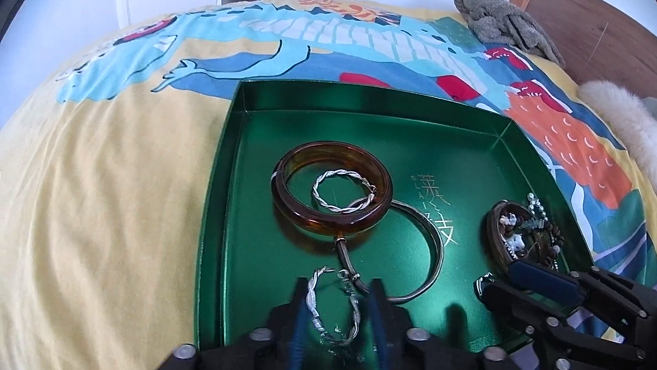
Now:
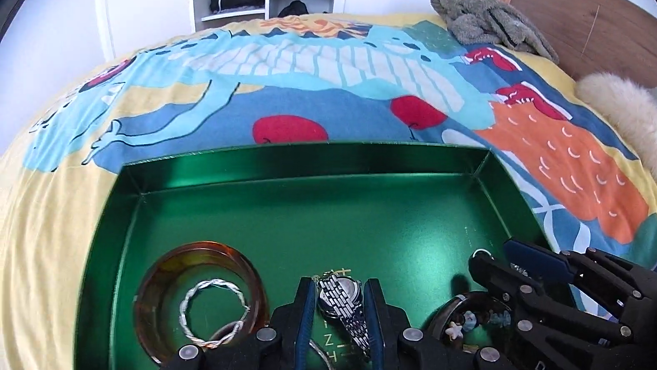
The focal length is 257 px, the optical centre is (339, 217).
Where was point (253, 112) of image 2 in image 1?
[336, 68]
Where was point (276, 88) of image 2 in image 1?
[344, 54]
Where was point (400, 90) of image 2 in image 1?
[445, 70]
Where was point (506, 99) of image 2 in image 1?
[519, 91]
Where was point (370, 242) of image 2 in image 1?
[442, 163]
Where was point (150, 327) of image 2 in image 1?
[292, 197]
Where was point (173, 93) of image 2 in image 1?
[245, 45]
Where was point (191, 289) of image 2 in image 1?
[320, 175]
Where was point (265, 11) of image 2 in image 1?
out of view
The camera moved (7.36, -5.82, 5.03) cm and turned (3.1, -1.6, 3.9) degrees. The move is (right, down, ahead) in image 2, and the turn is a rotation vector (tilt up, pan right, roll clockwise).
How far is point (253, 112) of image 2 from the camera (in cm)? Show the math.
Match in image 1: (336, 68)
Lens distortion: too large to triangulate
Estimated depth ≈ 22.6 cm
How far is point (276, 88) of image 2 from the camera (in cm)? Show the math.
Match in image 1: (344, 54)
Lens distortion: too large to triangulate
Estimated depth ≈ 26.1 cm
